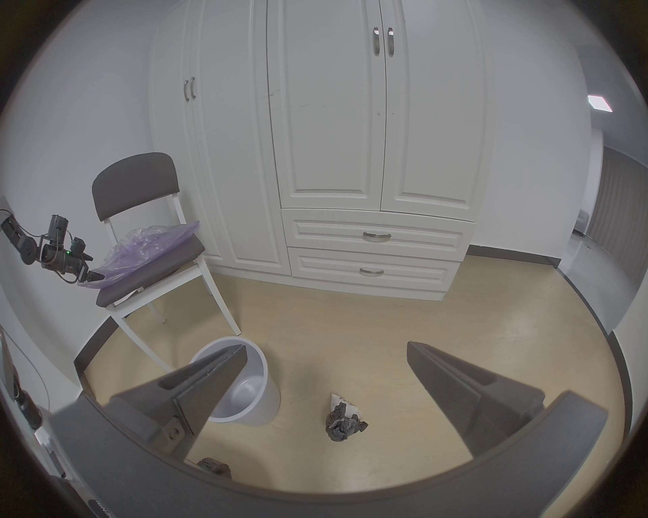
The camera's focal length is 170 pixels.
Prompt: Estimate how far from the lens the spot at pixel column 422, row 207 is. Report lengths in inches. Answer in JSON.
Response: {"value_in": 22.8}

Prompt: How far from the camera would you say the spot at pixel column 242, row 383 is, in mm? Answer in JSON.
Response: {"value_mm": 503}

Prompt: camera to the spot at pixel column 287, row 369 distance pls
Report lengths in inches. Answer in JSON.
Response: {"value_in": 22.5}

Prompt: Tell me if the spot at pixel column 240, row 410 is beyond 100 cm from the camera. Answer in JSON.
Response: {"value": false}

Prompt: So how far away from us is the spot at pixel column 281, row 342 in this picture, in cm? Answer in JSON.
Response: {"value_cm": 67.0}

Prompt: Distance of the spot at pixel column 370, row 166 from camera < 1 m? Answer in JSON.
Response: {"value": true}

